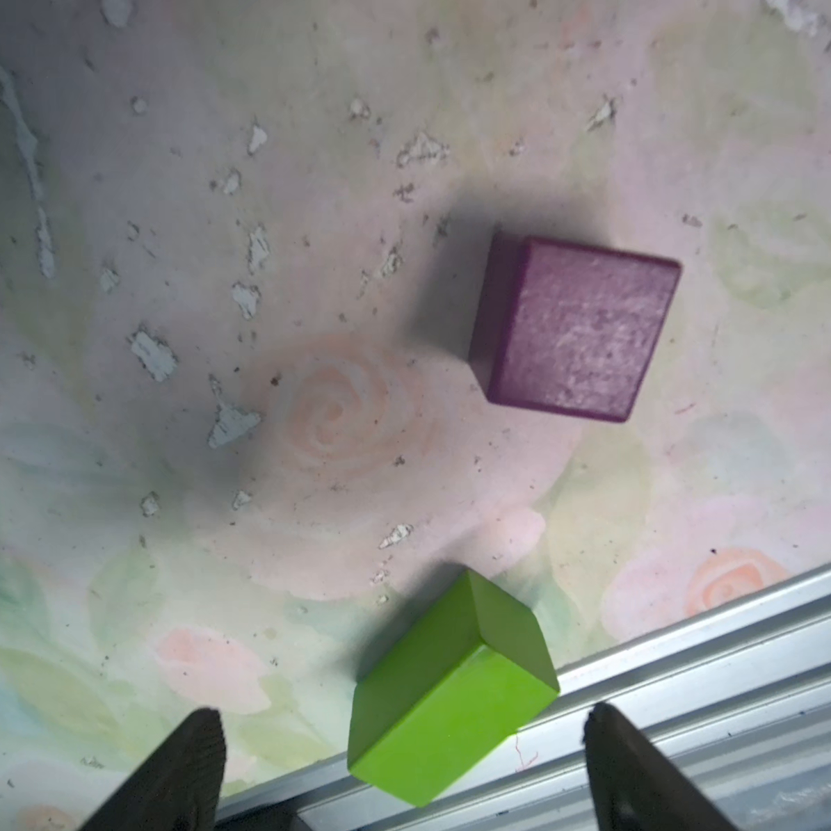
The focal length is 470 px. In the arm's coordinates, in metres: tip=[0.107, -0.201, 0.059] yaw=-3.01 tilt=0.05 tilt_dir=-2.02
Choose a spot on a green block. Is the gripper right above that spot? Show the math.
Green block: at (460, 682)
Where the gripper would land: (402, 548)
Gap right in the image ≈ 0.015 m
Gap up in the image ≈ -0.018 m
Image right, in the arm's axes = (cos(yaw), sin(yaw)) = (cos(-3.01), sin(-3.01)) = (-0.991, -0.131)
Image up, in the arm's axes = (-sin(yaw), cos(yaw)) = (0.131, -0.991)
Move = gap right · image right + gap up · image up = 0.015 · (-0.991, -0.131) + (-0.018) · (0.131, -0.991) = (-0.017, 0.016) m
New position = tip + move = (0.107, -0.201) + (-0.017, 0.016) = (0.090, -0.185) m
Distance to move = √((-0.017)² + 0.016²) = 0.023 m
Lined up (within 0.02 m)? 0.023 ≥ 0.02, so no
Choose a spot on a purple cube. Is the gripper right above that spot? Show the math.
Purple cube: at (571, 311)
Where the gripper would land: (402, 548)
Gap right in the image ≈ 0.030 m
Gap up in the image ≈ 0.070 m
Image right, in the arm's axes = (cos(yaw), sin(yaw)) = (cos(-3.01), sin(-3.01)) = (-0.991, -0.131)
Image up, in the arm's axes = (-sin(yaw), cos(yaw)) = (0.131, -0.991)
Move = gap right · image right + gap up · image up = 0.030 · (-0.991, -0.131) + 0.070 · (0.131, -0.991) = (-0.021, -0.073) m
New position = tip + move = (0.107, -0.201) + (-0.021, -0.073) = (0.086, -0.274) m
Distance to move = √((-0.021)² + (-0.073)²) = 0.076 m
Lined up (within 0.02 m)? 0.076 ≥ 0.02, so no
